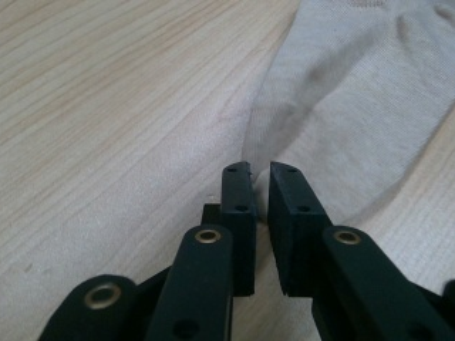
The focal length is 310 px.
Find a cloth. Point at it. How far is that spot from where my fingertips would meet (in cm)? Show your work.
Where the fingertips would meet: pixel (255, 191), depth: about 11.4 cm
Cloth: pixel (370, 73), depth: about 13.6 cm
Forward = object depth - fingertip depth = 13.6 - 11.4 = 2.2 cm
Right of the fingertips: about 5.3 cm
Down from the fingertips: about -5.1 cm
Distance = sqrt(forward^2 + right^2 + down^2) = sqrt(2.2^2 + 5.3^2 + (-5.1)^2) = 7.7 cm
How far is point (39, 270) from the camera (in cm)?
10.6
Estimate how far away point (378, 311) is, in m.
0.049
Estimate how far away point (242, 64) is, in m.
0.148
